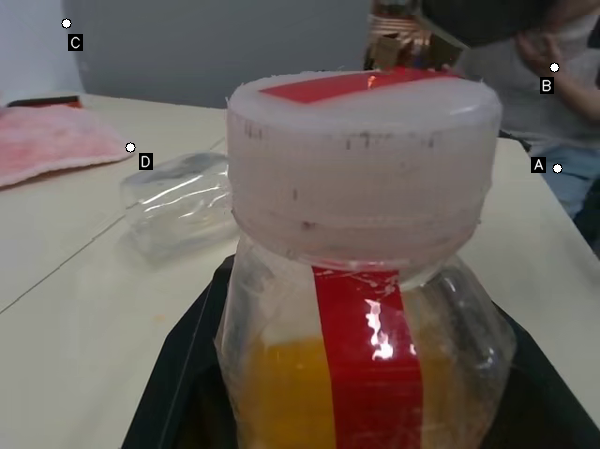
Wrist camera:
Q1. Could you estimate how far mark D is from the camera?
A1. 46 centimeters or so.

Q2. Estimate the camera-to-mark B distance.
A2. That's 89 centimeters.

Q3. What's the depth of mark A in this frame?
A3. I'd say 95 centimeters.

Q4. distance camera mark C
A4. 71 centimeters, roughly.

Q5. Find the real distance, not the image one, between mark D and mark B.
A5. That's roughly 98 centimeters.

